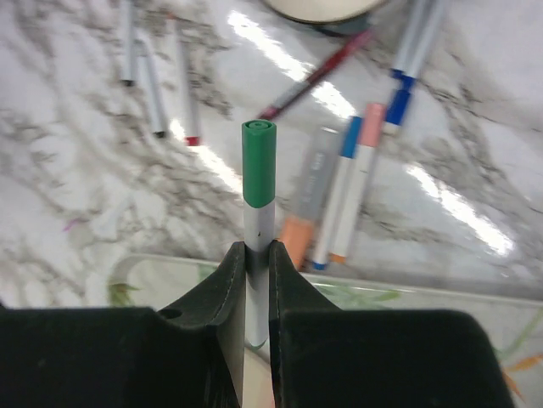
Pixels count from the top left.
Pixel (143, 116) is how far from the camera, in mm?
I'd say 309 mm.
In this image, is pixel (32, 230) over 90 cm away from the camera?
nope
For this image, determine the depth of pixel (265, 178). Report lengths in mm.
121 mm or so.
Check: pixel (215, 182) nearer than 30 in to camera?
yep
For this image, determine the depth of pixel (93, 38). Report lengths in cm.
The depth is 31.2 cm.
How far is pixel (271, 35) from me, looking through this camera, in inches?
10.2 in, roughly.
